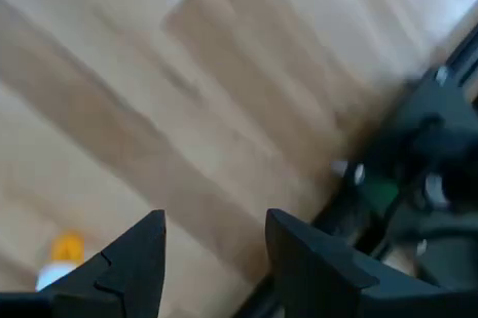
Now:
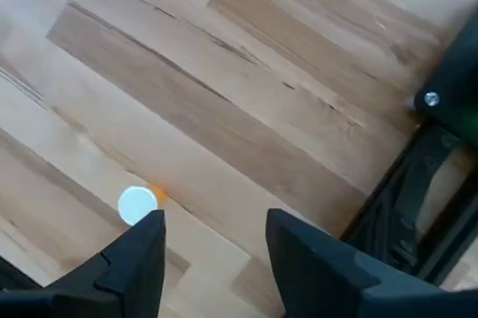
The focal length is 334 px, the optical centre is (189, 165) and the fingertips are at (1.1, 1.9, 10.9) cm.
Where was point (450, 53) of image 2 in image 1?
[380, 133]
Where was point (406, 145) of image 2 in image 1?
[326, 206]
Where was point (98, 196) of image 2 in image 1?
out of view
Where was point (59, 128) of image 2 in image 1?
out of view
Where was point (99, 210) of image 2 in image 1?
[0, 263]
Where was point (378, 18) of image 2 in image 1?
[327, 79]
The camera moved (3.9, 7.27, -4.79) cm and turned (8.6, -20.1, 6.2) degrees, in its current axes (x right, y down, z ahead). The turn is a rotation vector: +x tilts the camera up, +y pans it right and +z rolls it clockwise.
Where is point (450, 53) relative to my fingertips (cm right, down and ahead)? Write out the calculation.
In image 1: (380, 133)
Lens distortion: small
Corrected for the turn = (380, 133) rotated by (-8.6, 20.1, -6.2) degrees = (577, 146)
Parallax in x = 577 - 450 = 127 px
Pixels from centre = 577 - 189 = 388 px
Depth = (focal length · move right - pixels from centre · move ahead) / parallax = (334 · 3.9 - 388 · (-4.79)) / 127 = (1302.6 - (-1858.52)) / 127 = 3161.12 / 127 = 24.9 cm
Right of the camera ≈ 19.7 cm
Down from the camera ≈ -8.5 cm
From the fingertips = (right, down, depth) - fingertips = (19.7, -8.5, 24.9) - (1.1, 1.9, 10.9) = (18.6, -10.4, 14.0) cm
Between the fingers? no
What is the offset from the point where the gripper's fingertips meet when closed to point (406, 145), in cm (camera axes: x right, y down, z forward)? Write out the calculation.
In image 1: (326, 206)
Lens distortion: small
Corrected for the turn = (326, 206) rotated by (-8.6, 20.1, -6.2) degrees = (511, 249)
Parallax in x = 511 - 406 = 105 px
Pixels from centre = 511 - 189 = 322 px
Depth = (focal length · move right - pixels from centre · move ahead) / parallax = (334 · 3.9 - 322 · (-4.79)) / 105 = (1302.6 - (-1542.38)) / 105 = 2844.98 / 105 = 27.1 cm
Right of the camera ≈ 17.8 cm
Down from the camera ≈ -1.7 cm
From the fingertips = (right, down, depth) - fingertips = (17.8, -1.7, 27.1) - (1.1, 1.9, 10.9) = (16.7, -3.6, 16.2) cm
Between the fingers? no
